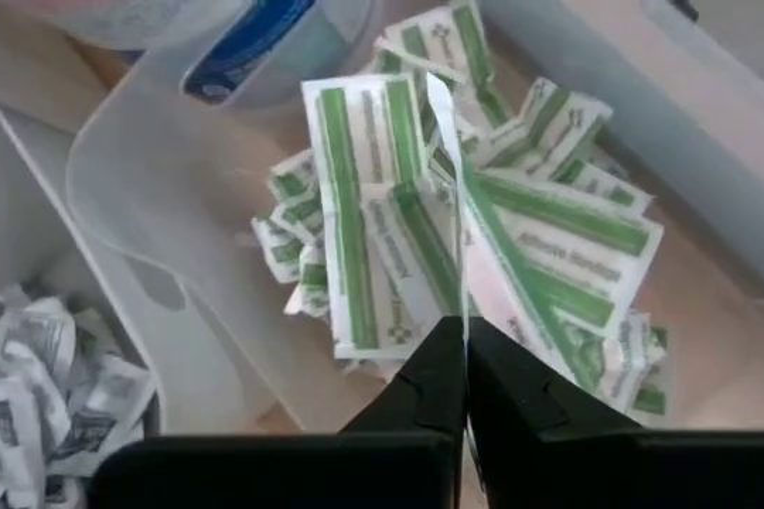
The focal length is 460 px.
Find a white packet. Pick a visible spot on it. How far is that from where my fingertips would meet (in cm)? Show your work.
Where the fingertips would meet: at (469, 332), depth: about 10.9 cm
White packet: at (109, 410), depth: about 19.4 cm
Forward = object depth - fingertip depth = 19.4 - 10.9 = 8.5 cm
Right of the fingertips: about -14.6 cm
Down from the fingertips: about 4.9 cm
Straight-line distance = sqrt(forward^2 + right^2 + down^2) = sqrt(8.5^2 + (-14.6)^2 + 4.9^2) = 17.6 cm
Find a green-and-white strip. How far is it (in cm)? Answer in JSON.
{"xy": [580, 238], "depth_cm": 12.1}
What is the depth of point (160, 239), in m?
0.14
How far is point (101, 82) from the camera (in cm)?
21.8
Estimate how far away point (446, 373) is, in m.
0.07
